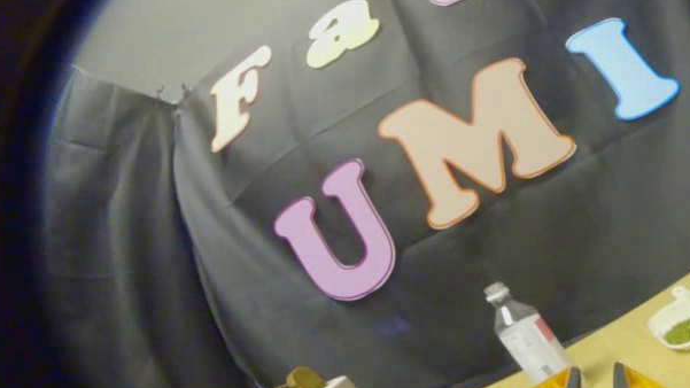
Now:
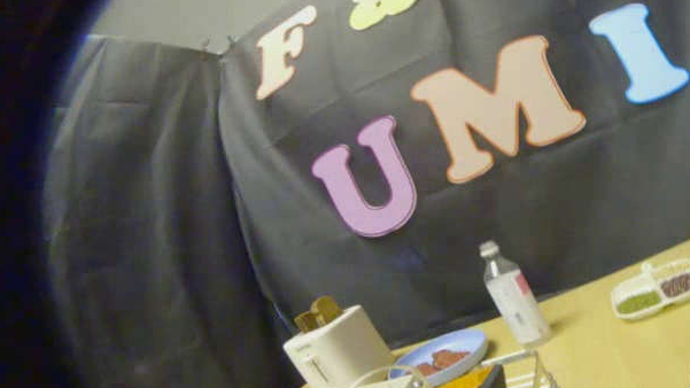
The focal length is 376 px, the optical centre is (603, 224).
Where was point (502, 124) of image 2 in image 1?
[484, 157]
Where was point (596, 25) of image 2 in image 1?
[572, 43]
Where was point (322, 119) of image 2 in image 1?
[281, 170]
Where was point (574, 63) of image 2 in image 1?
[555, 85]
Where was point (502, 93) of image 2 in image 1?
[480, 123]
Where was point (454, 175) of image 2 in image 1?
[435, 219]
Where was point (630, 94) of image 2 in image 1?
[620, 112]
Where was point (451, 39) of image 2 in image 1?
[419, 70]
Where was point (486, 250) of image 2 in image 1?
[493, 294]
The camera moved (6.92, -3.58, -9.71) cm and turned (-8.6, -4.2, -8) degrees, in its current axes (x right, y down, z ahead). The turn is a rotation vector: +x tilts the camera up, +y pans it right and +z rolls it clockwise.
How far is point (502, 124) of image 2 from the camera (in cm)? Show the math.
Match in image 1: (484, 157)
Lens distortion: too large to triangulate
Estimated depth ~ 82.5 cm
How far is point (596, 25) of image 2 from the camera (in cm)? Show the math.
Match in image 1: (572, 43)
Lens distortion: too large to triangulate
Estimated depth ~ 78.8 cm
